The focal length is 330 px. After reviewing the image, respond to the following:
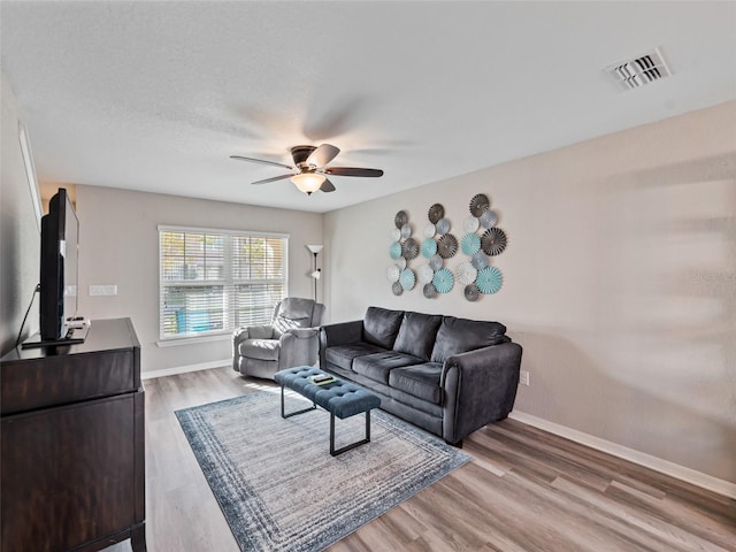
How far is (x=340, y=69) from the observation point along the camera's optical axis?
178 cm

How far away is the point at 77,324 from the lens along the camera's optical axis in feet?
6.74

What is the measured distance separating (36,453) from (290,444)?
5.59 feet

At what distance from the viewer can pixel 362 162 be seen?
3361mm

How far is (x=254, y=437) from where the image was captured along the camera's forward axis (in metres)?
2.84

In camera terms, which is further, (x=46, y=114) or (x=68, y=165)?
(x=68, y=165)

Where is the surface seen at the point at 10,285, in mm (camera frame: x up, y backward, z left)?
(-51, -1756, 1878)

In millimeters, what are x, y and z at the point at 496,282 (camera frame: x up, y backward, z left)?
(-65, -3412, -1310)

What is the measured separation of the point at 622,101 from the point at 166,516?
148 inches

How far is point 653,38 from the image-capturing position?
156 cm

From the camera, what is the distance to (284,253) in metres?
5.74

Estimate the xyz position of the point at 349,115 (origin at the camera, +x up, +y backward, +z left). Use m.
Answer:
(1.10, -2.30, 0.13)

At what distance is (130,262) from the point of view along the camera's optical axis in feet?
14.2

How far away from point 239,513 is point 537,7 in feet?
9.66

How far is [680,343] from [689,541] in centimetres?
119

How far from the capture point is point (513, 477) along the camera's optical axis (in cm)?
232

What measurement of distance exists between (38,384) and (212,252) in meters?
3.84

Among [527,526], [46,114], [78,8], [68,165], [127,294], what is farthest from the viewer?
[127,294]

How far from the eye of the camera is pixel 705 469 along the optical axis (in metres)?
2.22

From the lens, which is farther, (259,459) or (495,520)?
(259,459)

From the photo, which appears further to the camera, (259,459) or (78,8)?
(259,459)

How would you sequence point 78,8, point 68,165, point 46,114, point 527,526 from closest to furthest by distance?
point 78,8
point 527,526
point 46,114
point 68,165

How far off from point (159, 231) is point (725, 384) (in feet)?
19.0
